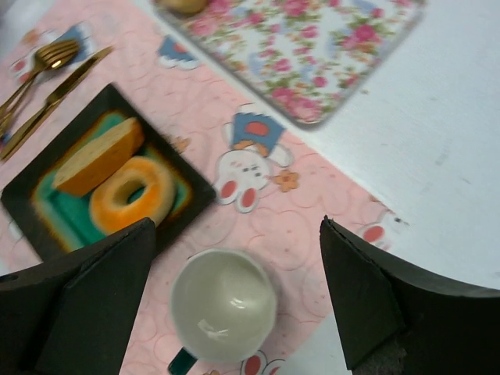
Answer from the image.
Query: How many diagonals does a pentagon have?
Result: Five diagonals
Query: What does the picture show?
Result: A gripper is above a table with a pink bunny-patterned mat, a pale cup, a dark square dish of bread-like items, gold cutlery and a floral tray.
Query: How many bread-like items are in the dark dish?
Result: There are two bread-like items in the dark dish.
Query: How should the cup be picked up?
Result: Grip it gently by the handle or rim and keep it upright.
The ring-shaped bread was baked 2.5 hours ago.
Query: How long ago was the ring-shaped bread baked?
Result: It was baked 2.5 hours ago.
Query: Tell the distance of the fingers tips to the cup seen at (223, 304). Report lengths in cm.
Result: 15.4 cm
